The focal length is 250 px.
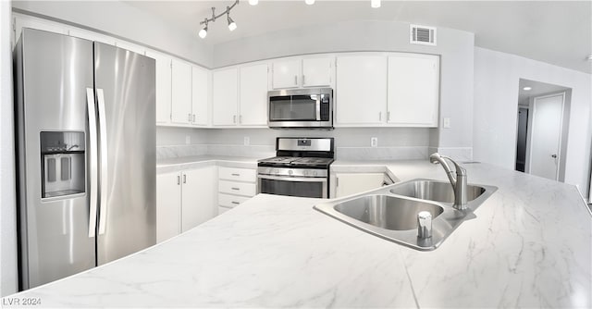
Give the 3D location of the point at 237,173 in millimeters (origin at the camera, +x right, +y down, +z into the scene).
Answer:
(-697, 225, 2955)

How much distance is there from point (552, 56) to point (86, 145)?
18.2ft

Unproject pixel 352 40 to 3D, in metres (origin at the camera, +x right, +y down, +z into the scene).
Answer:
(0.64, -1.28, 2.80)

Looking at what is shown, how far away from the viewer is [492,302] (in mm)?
436

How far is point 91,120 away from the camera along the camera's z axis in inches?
60.7

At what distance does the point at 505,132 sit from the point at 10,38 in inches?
198

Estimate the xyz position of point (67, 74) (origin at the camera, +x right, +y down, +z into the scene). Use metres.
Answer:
(-1.36, -0.48, 1.49)

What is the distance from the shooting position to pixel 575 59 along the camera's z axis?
3648mm

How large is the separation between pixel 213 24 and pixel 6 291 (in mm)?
2772

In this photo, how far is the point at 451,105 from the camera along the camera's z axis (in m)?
2.82

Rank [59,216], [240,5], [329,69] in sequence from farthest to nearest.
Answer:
[329,69] > [240,5] > [59,216]

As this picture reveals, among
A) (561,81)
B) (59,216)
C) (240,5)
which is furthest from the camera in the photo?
(561,81)

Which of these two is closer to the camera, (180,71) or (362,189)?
(362,189)

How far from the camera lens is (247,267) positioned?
542mm

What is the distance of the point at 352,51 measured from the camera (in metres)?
2.82

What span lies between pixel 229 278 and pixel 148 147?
1779mm

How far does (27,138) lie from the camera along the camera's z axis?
4.49 ft

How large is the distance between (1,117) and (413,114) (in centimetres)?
325

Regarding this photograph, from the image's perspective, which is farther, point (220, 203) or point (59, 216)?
point (220, 203)

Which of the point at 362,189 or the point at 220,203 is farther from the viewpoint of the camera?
the point at 220,203

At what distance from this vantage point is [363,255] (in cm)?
60

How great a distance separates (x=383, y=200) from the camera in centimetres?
120

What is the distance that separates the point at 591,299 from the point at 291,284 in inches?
21.5
